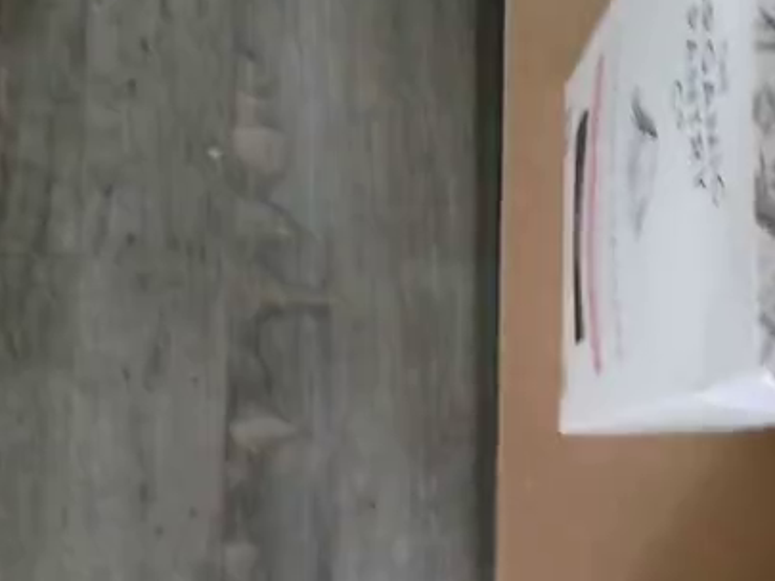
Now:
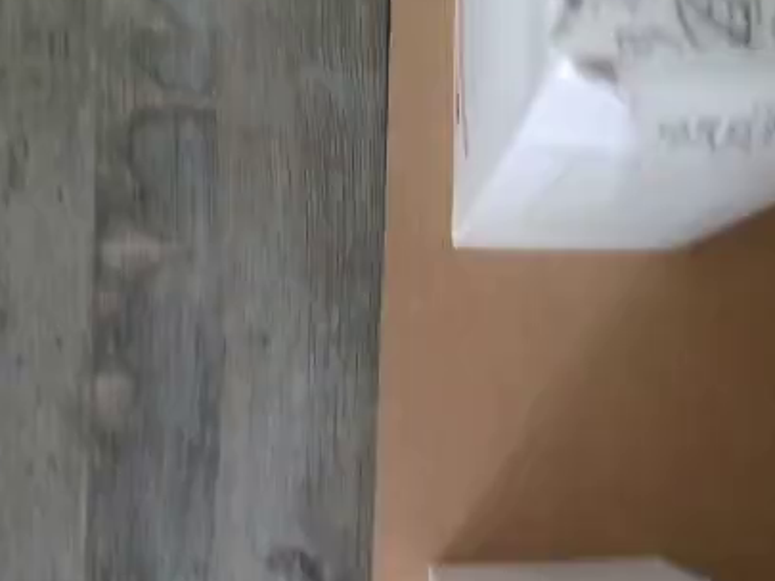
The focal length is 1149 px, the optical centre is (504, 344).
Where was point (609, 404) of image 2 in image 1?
[697, 570]
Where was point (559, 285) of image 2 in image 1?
[651, 465]
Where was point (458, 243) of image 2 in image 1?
[566, 430]
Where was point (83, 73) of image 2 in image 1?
[216, 275]
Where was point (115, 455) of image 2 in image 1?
out of view
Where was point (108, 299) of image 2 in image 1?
[236, 473]
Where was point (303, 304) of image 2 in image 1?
[406, 474]
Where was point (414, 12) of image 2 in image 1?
[522, 234]
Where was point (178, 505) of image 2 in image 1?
out of view
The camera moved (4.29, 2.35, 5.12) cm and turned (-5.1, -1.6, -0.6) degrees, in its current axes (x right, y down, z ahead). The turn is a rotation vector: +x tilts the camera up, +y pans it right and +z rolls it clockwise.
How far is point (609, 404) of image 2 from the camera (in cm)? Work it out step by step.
Match in image 1: (697, 570)
Lens distortion: small
Without the rotation = (697, 570) rotated by (5.1, 1.6, 0.6) degrees = (726, 468)
Disparity in x = 726 - 609 = 117 px
Pixels from centre = 726 - 504 = 222 px
Depth = (focal length · move right - pixels from centre · move ahead) / disparity = (1149 · 4.29 - 222 · 5.12) / 117 = (4929.21 - 1136.64) / 117 = 3792.57 / 117 = 32.4 cm
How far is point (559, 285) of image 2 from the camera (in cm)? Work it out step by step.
Match in image 1: (651, 465)
Lens distortion: small
Without the rotation = (651, 465) rotated by (5.1, 1.6, 0.6) degrees = (682, 364)
Disparity in x = 682 - 559 = 123 px
Pixels from centre = 682 - 504 = 178 px
Depth = (focal length · move right - pixels from centre · move ahead) / disparity = (1149 · 4.29 - 178 · 5.12) / 123 = (4929.21 - 911.36) / 123 = 4017.85 / 123 = 32.7 cm
